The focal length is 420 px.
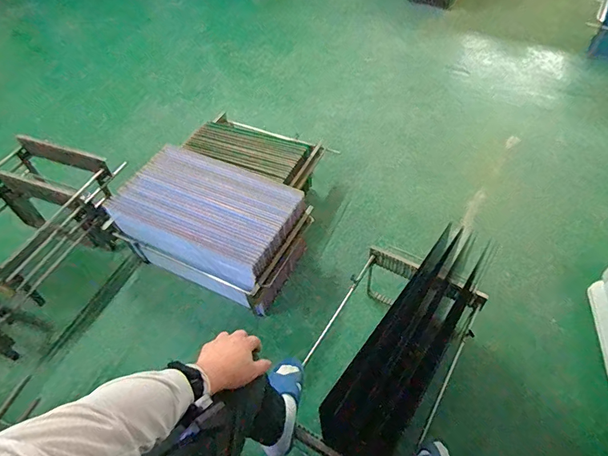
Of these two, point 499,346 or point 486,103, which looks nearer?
point 499,346

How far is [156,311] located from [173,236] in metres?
0.333

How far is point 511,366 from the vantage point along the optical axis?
59.04 inches

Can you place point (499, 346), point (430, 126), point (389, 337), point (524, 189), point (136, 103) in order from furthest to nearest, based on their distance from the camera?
point (136, 103), point (430, 126), point (524, 189), point (499, 346), point (389, 337)

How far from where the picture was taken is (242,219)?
1.490 m

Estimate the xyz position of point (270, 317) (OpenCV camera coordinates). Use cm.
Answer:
(-12.2, 34.0, 159.5)

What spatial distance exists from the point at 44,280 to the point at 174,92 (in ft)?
5.019

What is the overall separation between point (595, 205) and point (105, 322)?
2.185m

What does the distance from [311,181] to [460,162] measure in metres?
0.793

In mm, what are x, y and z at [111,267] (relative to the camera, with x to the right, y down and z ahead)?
(-732, 152, 1665)

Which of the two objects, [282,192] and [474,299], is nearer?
[474,299]

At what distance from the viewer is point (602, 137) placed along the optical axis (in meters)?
2.295

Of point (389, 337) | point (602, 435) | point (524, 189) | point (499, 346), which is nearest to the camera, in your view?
point (389, 337)

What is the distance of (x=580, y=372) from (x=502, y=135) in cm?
127.2

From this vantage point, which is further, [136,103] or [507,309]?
[136,103]

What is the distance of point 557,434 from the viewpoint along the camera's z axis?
131.2cm

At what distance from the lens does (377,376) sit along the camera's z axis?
94.4 cm

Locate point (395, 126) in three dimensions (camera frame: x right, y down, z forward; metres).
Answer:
(0.517, -0.567, 2.348)

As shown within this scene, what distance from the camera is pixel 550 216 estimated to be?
72.58 inches

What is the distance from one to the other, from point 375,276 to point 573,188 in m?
1.137

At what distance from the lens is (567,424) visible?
51.83 inches

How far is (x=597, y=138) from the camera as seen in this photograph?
2289 millimetres

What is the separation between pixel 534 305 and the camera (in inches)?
64.30
